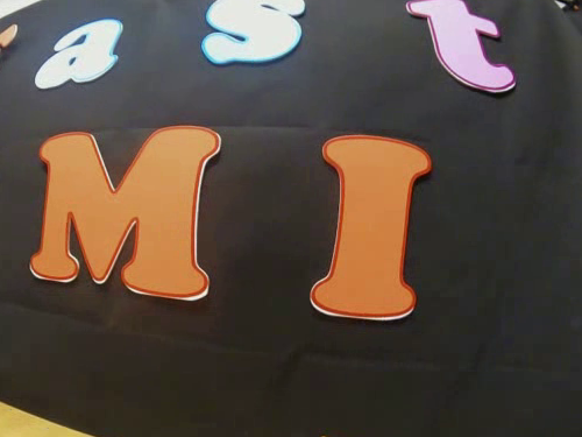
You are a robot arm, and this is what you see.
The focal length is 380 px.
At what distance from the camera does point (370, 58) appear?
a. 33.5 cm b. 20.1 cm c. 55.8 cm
c
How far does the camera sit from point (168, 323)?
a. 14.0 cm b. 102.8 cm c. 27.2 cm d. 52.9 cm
d
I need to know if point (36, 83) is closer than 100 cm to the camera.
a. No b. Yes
b
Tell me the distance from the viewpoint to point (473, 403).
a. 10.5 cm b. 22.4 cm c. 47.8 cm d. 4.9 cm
c
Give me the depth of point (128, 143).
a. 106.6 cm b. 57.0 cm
b
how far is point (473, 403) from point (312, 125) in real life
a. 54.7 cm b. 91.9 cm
a
